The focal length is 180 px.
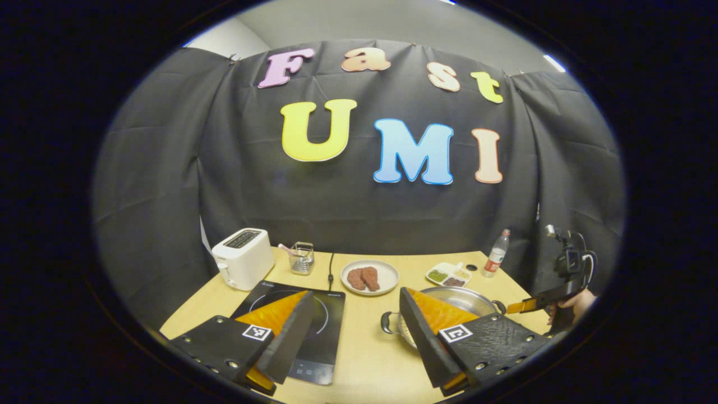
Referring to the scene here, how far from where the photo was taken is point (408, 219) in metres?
0.837

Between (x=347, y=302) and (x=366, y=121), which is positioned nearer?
(x=347, y=302)

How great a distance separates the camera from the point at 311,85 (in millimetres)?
679

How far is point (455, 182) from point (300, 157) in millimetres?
752

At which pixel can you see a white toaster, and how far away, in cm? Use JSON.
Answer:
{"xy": [242, 259], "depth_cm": 46.0}

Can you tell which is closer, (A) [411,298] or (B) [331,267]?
(A) [411,298]

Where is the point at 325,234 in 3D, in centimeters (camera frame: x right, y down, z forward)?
(-16.2, 15.7, 86.1)

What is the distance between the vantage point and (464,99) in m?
0.669

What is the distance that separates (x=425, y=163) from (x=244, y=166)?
895 mm

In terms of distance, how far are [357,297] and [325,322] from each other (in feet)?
0.651

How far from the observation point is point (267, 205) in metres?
0.818

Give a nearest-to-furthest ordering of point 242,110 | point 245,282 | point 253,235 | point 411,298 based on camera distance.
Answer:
point 411,298 → point 245,282 → point 253,235 → point 242,110

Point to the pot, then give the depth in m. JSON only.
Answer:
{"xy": [465, 300], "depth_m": 0.404}

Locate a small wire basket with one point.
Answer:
(302,258)

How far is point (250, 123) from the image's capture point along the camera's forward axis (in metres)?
0.712

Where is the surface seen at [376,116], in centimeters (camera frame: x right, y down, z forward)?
(8.3, -46.6, 72.3)

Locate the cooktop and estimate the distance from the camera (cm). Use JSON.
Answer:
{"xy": [322, 328], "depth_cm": 33.3}

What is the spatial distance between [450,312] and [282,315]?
12.2 cm

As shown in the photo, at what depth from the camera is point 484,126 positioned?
2.297 ft

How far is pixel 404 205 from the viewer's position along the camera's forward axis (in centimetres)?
82.2

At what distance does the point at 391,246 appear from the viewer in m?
0.872
